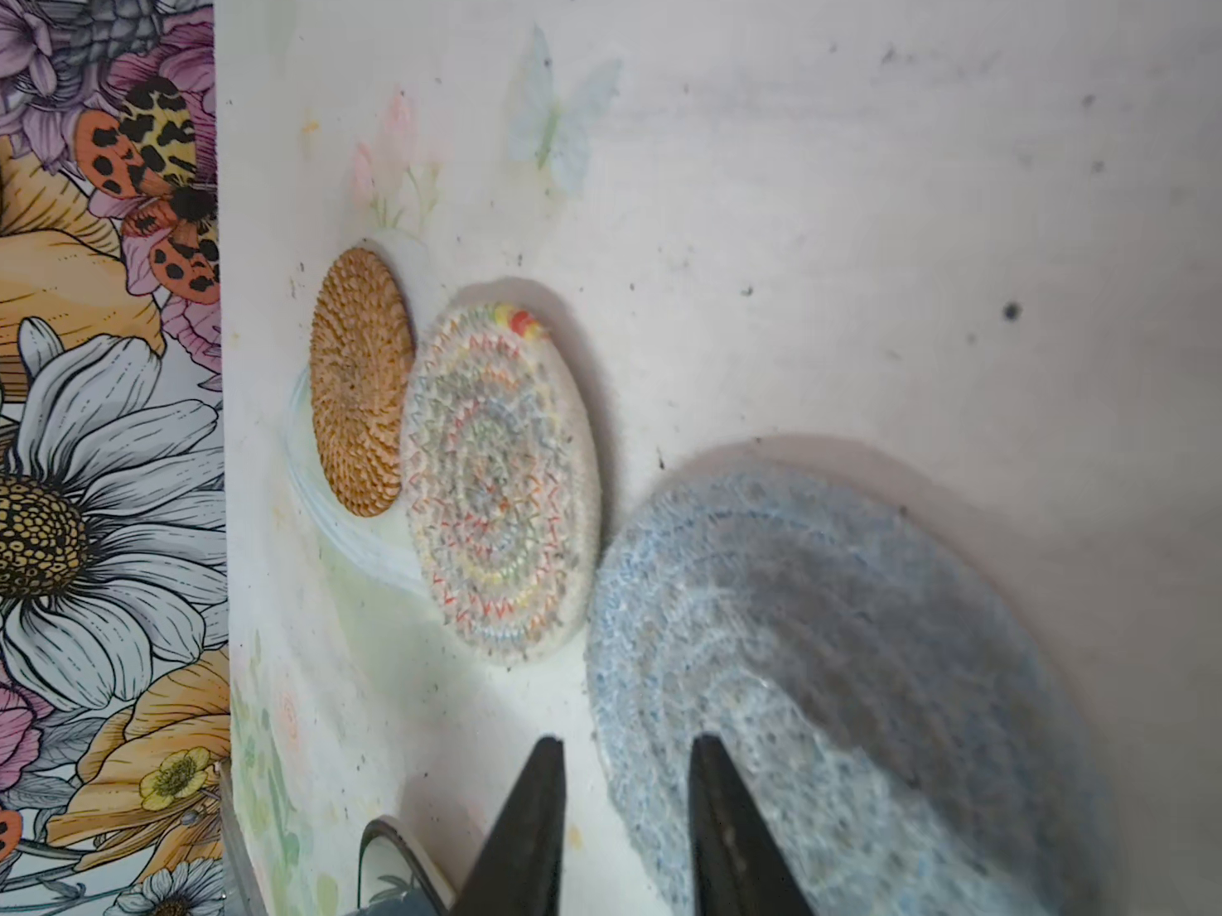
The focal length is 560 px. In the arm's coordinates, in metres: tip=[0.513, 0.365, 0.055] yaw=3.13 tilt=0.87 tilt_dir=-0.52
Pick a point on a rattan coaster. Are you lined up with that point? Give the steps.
Rattan coaster: pixel (361, 344)
Going straight down, the gripper lands at: (719, 700)
Error right in the image ≈ -0.181 m
Error up in the image ≈ 0.079 m
Image right, in the arm's axes = (cos(yaw), sin(yaw)) = (cos(3.13), sin(3.13)) = (-1.000, 0.012)
Image up, in the arm's axes = (-sin(yaw), cos(yaw)) = (-0.012, -1.000)
Move = error right * image right + error up * image up = -0.181 * (-1.000, 0.012) + 0.079 * (-0.012, -1.000) = (0.180, -0.081) m
Target = tip + move = (0.513, 0.365) + (0.180, -0.081) = (0.693, 0.284) m
Distance to move = sqrt(0.180^2 + (-0.081)^2) = 0.197 m
Lined up (within 0.02 m)? 0.197 >= 0.02, so no
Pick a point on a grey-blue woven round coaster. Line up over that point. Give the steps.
Grey-blue woven round coaster: pixel (792, 628)
Going straight down, the gripper lands at: (719, 700)
Error right in the image ≈ 0.016 m
Error up in the image ≈ 0.019 m
Image right, in the arm's axes = (cos(yaw), sin(yaw)) = (cos(3.13), sin(3.13)) = (-1.000, 0.012)
Image up, in the arm's axes = (-sin(yaw), cos(yaw)) = (-0.012, -1.000)
Move = error right * image right + error up * image up = 0.016 * (-1.000, 0.012) + 0.019 * (-0.012, -1.000) = (-0.016, -0.019) m
Target = tip + move = (0.513, 0.365) + (-0.016, -0.019) = (0.497, 0.346) m
Distance to move = sqrt((-0.016)^2 + (-0.019)^2) = 0.025 m
Lined up already (within 0.02 m)? 0.025 >= 0.02, so no
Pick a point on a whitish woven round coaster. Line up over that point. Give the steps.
Whitish woven round coaster: pixel (499, 451)
Going straight down, the gripper lands at: (719, 700)
Error right in the image ≈ -0.078 m
Error up in the image ≈ 0.043 m
Image right, in the arm's axes = (cos(yaw), sin(yaw)) = (cos(3.13), sin(3.13)) = (-1.000, 0.012)
Image up, in the arm's axes = (-sin(yaw), cos(yaw)) = (-0.012, -1.000)
Move = error right * image right + error up * image up = -0.078 * (-1.000, 0.012) + 0.043 * (-0.012, -1.000) = (0.077, -0.044) m
Target = tip + move = (0.513, 0.365) + (0.077, -0.044) = (0.590, 0.321) m
Distance to move = sqrt(0.077^2 + (-0.044)^2) = 0.089 m
Lined up already (within 0.02 m)? 0.089 >= 0.02, so no
